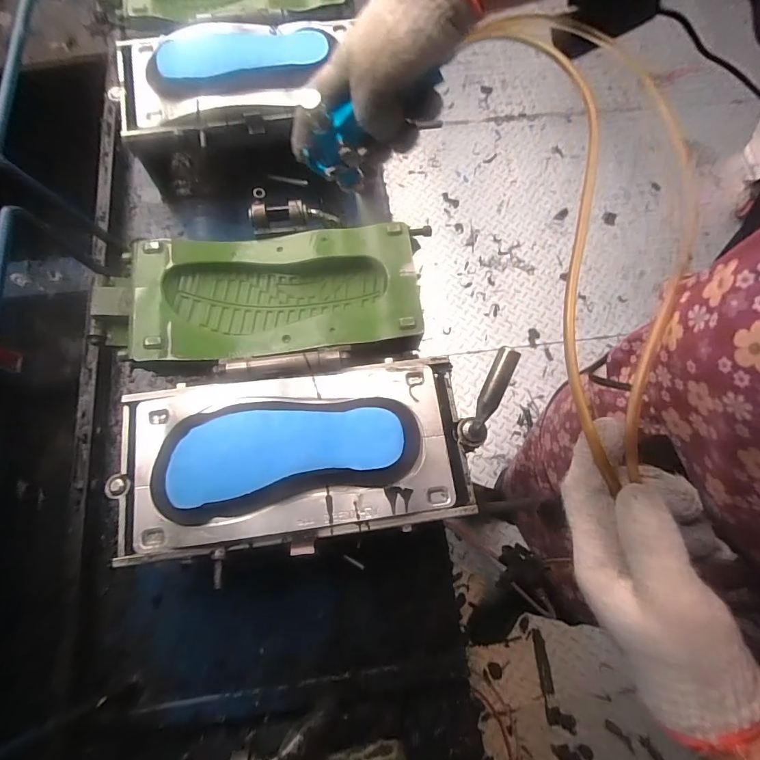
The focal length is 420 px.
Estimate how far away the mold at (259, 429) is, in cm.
50.6
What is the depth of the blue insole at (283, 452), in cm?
45.9
